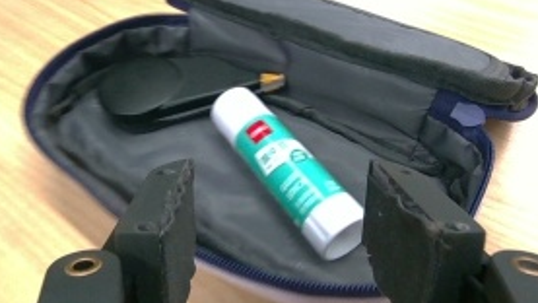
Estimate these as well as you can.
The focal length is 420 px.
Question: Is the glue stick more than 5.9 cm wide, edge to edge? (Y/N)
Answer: N

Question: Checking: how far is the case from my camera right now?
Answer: 20.2 cm

